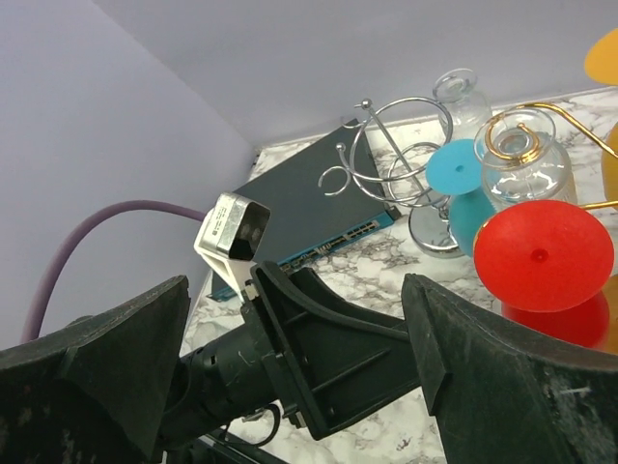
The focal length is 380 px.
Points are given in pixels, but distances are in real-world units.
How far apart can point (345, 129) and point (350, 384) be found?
74.6 cm

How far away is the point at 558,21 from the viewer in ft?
1.863

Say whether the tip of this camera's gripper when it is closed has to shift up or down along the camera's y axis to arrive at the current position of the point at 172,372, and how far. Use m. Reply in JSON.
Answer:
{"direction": "down", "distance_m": 0.028}

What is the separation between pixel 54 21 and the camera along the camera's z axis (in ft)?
2.445

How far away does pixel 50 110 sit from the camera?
2.429 feet

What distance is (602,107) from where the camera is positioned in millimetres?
612

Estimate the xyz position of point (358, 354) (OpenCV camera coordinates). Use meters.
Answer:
(0.026, 0.066, 0.210)

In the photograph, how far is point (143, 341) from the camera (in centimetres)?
10.8

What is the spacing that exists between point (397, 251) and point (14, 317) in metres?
0.725

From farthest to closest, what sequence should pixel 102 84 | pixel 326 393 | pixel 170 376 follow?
pixel 102 84 → pixel 326 393 → pixel 170 376

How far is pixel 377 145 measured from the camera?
860mm

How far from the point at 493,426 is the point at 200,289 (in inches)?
39.45

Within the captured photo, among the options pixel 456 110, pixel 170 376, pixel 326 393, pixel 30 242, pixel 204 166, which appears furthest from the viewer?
pixel 204 166

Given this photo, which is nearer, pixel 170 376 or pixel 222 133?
pixel 170 376

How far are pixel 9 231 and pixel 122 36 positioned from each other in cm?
48.8

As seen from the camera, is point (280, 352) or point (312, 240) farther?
point (312, 240)

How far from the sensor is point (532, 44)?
61.1 cm

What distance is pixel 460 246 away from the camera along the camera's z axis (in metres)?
0.531

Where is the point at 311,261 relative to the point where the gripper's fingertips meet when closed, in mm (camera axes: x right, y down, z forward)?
(5, 37, 654)

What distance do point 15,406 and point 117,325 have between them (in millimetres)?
33

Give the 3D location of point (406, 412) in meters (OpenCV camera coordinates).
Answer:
(0.141, 0.266, 0.563)

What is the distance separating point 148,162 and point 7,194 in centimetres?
29.0

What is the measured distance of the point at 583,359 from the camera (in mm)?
64

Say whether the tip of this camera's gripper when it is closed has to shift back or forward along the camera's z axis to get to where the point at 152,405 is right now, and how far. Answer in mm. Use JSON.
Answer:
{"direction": "back", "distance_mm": 36}

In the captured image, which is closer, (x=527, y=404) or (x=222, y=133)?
(x=527, y=404)

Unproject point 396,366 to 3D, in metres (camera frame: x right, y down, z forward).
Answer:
(0.046, 0.072, 0.206)

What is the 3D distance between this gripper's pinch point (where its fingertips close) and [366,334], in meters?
0.080
